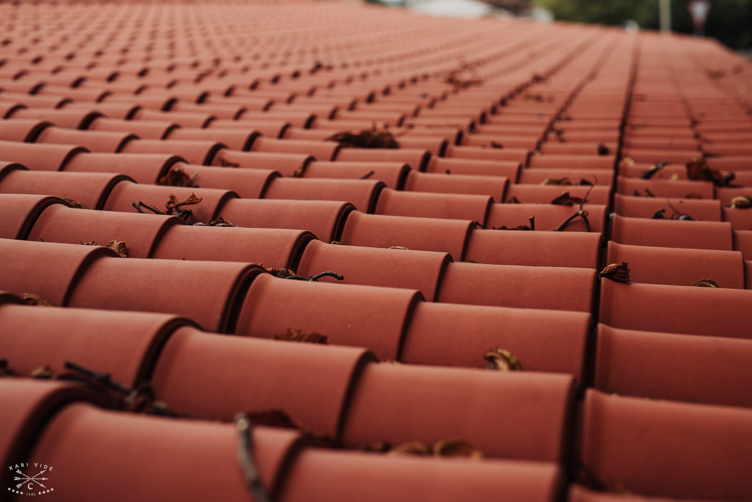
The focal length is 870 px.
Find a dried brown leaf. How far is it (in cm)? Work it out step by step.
Pixel: (366, 139)
Endpoints: (326, 138), (396, 140)
Size in the image = √((396 − 326)² + (140 − 138)²) = 70 px
Actual size ≈ 18.4 cm
Distance = focal length × actual size ÷ size in the image = 870 × 18.4 ÷ 70 = 228.7 cm
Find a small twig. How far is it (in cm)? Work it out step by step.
Pixel: (98, 377)
Endpoints: (65, 363), (129, 391)
Size in the image = √((129 − 65)² + (391 − 363)²) = 70 px
Actual size ≈ 8.6 cm
Distance = focal length × actual size ÷ size in the image = 870 × 8.6 ÷ 70 = 106.9 cm
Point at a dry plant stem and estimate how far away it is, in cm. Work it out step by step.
Pixel: (317, 277)
Endpoints: (285, 278), (344, 276)
Size in the image = √((344 − 285)² + (278 − 276)²) = 59 px
Actual size ≈ 9.3 cm
Distance = focal length × actual size ÷ size in the image = 870 × 9.3 ÷ 59 = 137.1 cm
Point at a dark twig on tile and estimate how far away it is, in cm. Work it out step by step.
Pixel: (122, 392)
Endpoints: (65, 367), (175, 415)
Size in the image = √((175 − 65)² + (415 − 367)²) = 120 px
Actual size ≈ 14.6 cm
Distance = focal length × actual size ÷ size in the image = 870 × 14.6 ÷ 120 = 105.8 cm
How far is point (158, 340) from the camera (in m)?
1.119
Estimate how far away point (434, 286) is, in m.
1.374
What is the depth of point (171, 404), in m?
1.071
